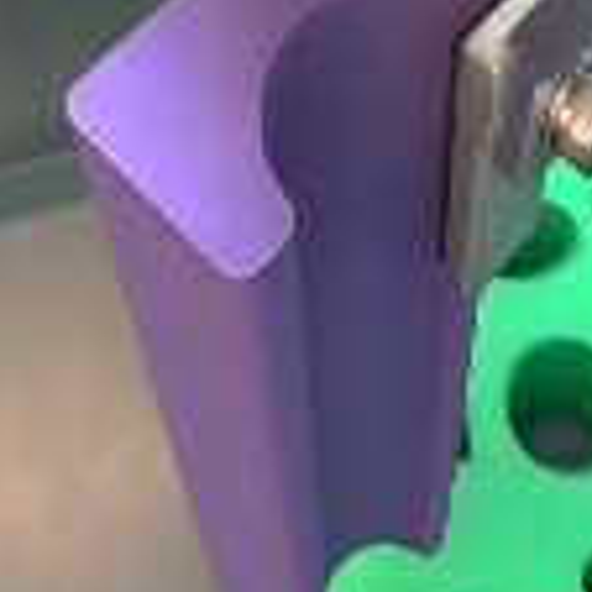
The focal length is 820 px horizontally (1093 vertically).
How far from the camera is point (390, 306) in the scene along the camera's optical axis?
0.163m

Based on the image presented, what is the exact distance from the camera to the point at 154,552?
1.348 ft

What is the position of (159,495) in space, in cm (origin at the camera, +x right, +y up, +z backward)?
(-6.9, -7.7, -42.4)

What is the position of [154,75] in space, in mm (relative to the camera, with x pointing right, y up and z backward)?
(-19, 23, -115)

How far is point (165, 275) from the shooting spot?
0.373 ft

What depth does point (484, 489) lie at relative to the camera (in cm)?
34.1

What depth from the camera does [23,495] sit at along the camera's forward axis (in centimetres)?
43.9

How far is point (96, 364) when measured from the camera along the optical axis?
470 mm

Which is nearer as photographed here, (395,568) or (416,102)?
(416,102)

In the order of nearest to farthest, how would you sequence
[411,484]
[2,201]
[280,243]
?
[280,243] < [411,484] < [2,201]

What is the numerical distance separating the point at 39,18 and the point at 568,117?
45.6cm

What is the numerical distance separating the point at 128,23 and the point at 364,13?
1.385ft

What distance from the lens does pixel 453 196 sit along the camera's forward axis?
0.388ft

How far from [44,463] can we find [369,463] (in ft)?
0.967

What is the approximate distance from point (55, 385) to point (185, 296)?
377 millimetres

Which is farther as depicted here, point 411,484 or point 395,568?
point 395,568

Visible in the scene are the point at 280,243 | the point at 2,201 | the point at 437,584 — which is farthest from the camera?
the point at 2,201

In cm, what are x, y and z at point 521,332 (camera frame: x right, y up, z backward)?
(10.5, -1.3, -37.3)

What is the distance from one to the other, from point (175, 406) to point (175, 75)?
4.6 centimetres

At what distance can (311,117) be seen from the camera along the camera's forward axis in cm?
12.8

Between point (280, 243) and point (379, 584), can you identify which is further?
point (379, 584)

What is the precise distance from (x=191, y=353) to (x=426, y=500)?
0.104 m

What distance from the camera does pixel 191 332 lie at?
11.9 centimetres
